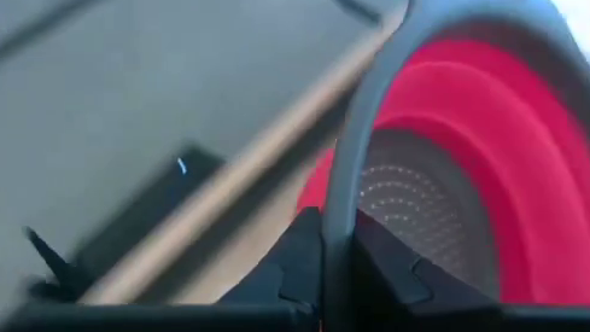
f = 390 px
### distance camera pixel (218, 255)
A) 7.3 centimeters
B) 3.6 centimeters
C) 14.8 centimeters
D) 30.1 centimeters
D

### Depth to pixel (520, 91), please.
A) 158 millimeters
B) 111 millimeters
A

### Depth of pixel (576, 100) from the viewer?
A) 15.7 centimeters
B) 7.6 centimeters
A

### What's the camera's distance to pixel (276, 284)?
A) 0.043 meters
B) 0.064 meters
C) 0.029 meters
B

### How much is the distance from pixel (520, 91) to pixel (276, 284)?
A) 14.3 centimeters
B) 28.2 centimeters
A

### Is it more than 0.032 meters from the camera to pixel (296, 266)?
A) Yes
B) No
A

